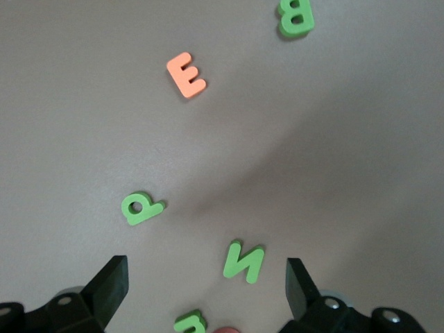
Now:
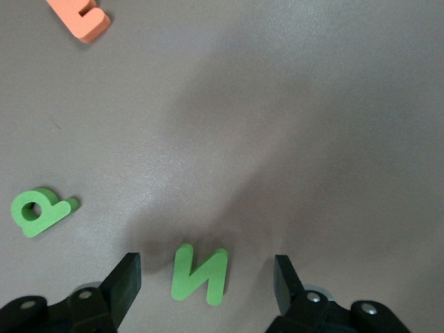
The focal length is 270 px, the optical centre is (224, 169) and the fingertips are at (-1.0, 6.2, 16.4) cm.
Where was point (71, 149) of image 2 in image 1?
[166, 168]
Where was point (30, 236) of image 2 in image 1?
[132, 225]
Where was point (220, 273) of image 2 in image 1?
[258, 262]
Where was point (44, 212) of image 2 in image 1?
[144, 209]
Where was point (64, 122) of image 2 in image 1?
[165, 150]
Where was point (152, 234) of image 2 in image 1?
[213, 231]
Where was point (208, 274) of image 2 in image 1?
[249, 262]
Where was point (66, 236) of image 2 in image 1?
[156, 227]
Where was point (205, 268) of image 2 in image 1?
[248, 258]
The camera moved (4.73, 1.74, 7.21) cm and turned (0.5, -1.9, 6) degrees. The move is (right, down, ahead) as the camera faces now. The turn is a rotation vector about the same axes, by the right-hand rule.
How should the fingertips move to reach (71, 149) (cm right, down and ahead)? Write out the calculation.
Same point in image 1: (166, 168)
Lens distortion: small
Corrected for the turn = (166, 168) rotated by (-0.5, 1.9, -6) degrees = (176, 176)
Shift in x = 176 - 71 = 105 px
Pixels from centre = 176 - 224 = -48 px
Depth = (focal length × move right - pixels from centre × move ahead) / shift = (270 × 4.73 - (-48) × 7.21) / 105 = (1277.1 - (-346.08)) / 105 = 1623.18 / 105 = 15.5 cm
Right of the camera = (x - centre x) × depth / focal length = (71 - 224) × 15.5 / 270 = -8.8 cm
Down from the camera = (y - centre y) × depth / focal length = (149 - 169) × 15.5 / 270 = -1.1 cm
Offset = (right, down, depth) - fingertips = (-8.8, -1.1, 15.5) - (-1.0, 6.2, 16.4) = (-7.8, -7.3, -0.9) cm
Between the fingers? no
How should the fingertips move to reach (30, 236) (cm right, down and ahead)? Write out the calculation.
Same point in image 1: (132, 225)
Lens distortion: small
Corrected for the turn = (132, 225) rotated by (-0.5, 1.9, -6) degrees = (148, 236)
Shift in x = 148 - 30 = 118 px
Pixels from centre = 148 - 224 = -76 px
Depth = (focal length × move right - pixels from centre × move ahead) / shift = (270 × 4.73 - (-76) × 7.21) / 118 = (1277.1 - (-547.96)) / 118 = 1825.06 / 118 = 15.5 cm
Right of the camera = (x - centre x) × depth / focal length = (30 - 224) × 15.5 / 270 = -11.1 cm
Down from the camera = (y - centre y) × depth / focal length = (236 - 169) × 15.5 / 270 = 3.8 cm
Offset = (right, down, depth) - fingertips = (-11.1, 3.8, 15.5) - (-1.0, 6.2, 16.4) = (-10.1, -2.4, -0.9) cm
Between the fingers? no
